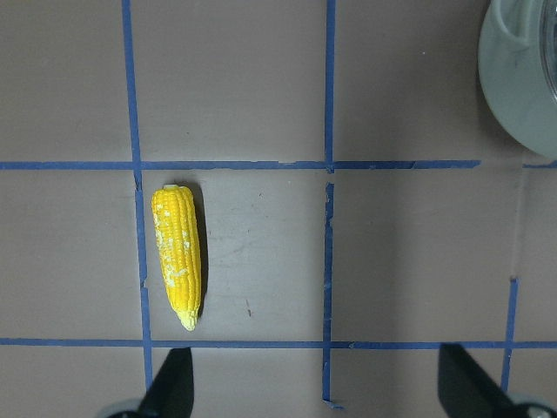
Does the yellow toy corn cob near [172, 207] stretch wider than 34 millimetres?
yep
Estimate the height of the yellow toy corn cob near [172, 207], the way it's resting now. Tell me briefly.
I'd say 46 millimetres.
